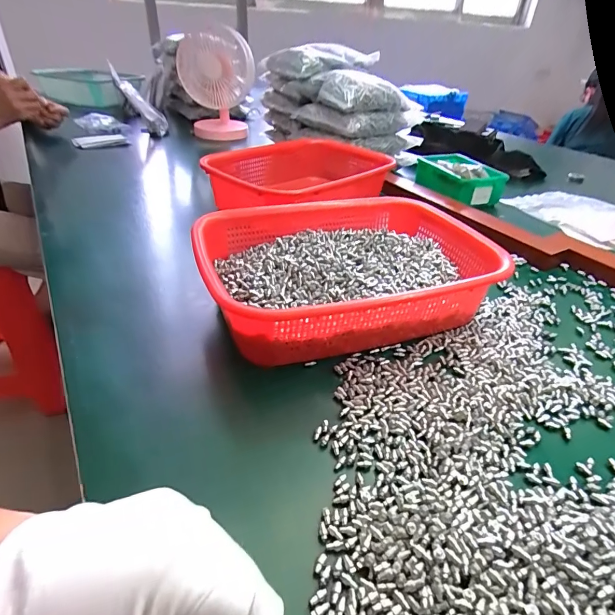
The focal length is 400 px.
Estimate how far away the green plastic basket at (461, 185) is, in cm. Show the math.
Edges: (417, 159), (502, 195)
Physical size ≈ 16.7 cm
Size in the image = √((502 − 417)² + (195 − 159)²) = 92 px
Depth = focal length × physical size / size in the image = 400 × 16.7 / 92 = 72.6 cm
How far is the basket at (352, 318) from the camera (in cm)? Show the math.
Edges: (208, 291), (514, 262)
Physical size ≈ 32.0 cm
Size in the image = √((514 − 208)² + (291 − 262)²) = 307 px
Depth = focal length × physical size / size in the image = 400 × 32.0 / 307 = 41.7 cm
